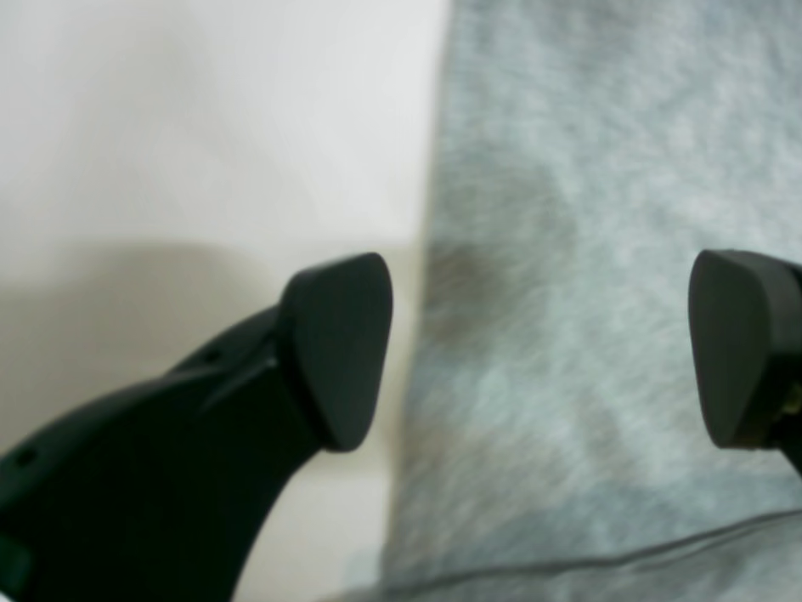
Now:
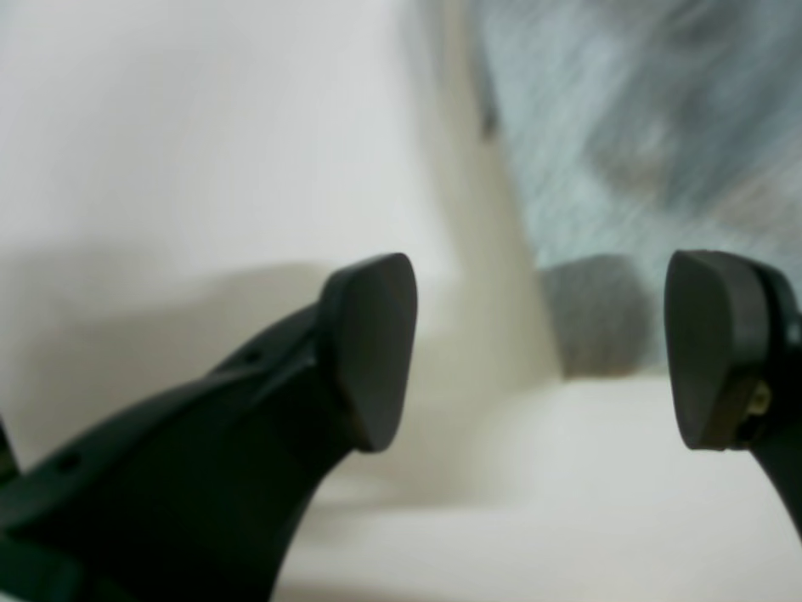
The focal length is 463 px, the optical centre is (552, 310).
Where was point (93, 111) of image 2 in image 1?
[99, 280]
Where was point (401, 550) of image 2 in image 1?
out of view
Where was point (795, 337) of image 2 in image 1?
on the gripper
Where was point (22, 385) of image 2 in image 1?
out of view
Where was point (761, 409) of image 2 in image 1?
on the gripper
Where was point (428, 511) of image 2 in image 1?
out of view
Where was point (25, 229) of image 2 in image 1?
out of view
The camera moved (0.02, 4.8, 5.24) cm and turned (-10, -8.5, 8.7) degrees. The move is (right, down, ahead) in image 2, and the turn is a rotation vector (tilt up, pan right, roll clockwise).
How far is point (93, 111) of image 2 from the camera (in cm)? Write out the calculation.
Match in image 1: (99, 280)
Lens distortion: too large to triangulate
Estimated depth ≈ 15.7 cm
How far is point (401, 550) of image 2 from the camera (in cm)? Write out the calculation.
Match in image 1: out of view, so can't triangulate
Estimated depth ≈ 16.6 cm
